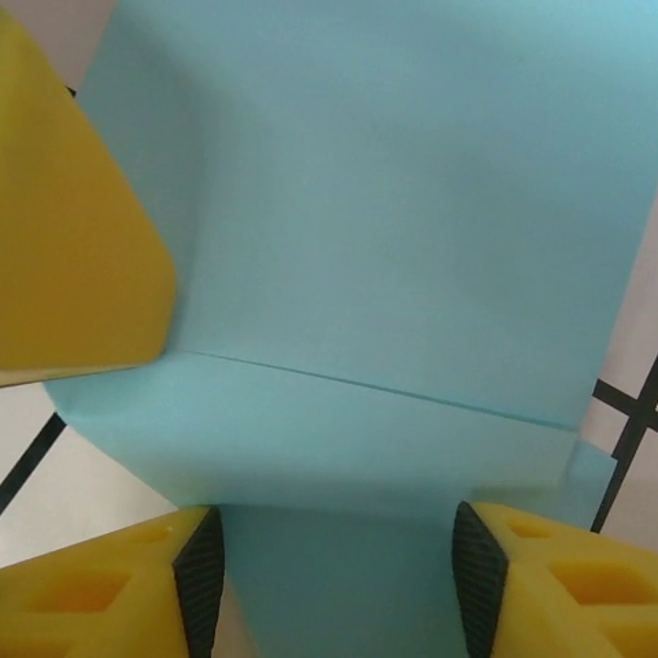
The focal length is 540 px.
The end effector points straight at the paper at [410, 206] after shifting one centimetre to the right and five centimetres up.
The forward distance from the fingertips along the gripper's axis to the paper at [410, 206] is three centimetres.
